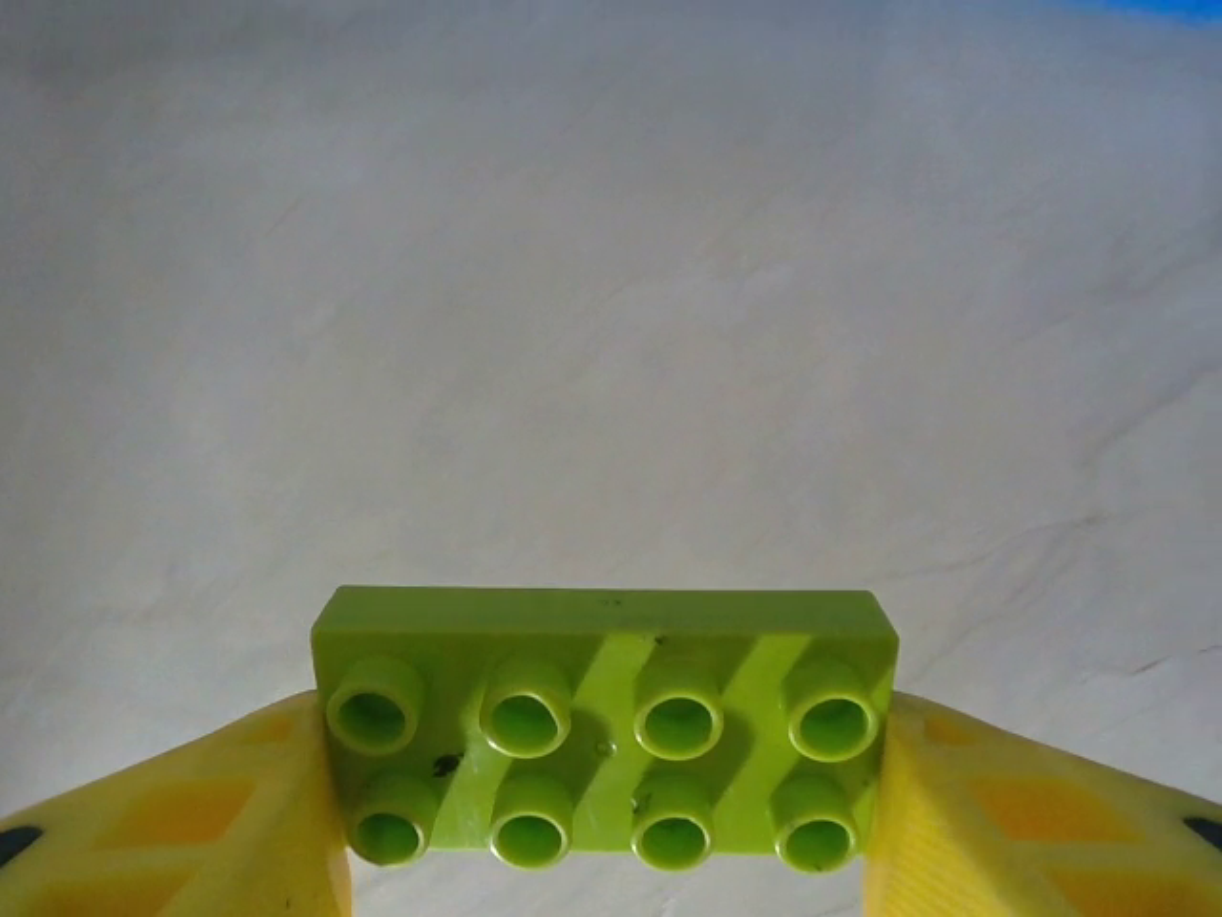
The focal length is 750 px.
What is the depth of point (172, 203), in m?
0.141
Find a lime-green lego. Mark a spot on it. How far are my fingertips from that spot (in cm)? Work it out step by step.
Where the fingertips would meet: at (606, 744), depth ≈ 9.3 cm
Lime-green lego: at (531, 725), depth ≈ 8.0 cm
Forward = object depth - fingertip depth = 8.0 - 9.3 = -1.3 cm
Right of the fingertips ≈ -0.8 cm
Down from the fingertips ≈ -0.7 cm
Straight-line distance = √(forward² + right² + down²) = √((-1.3)² + (-0.8)² + (-0.7)²) = 1.7 cm
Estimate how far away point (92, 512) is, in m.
0.149
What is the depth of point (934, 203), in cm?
17.5
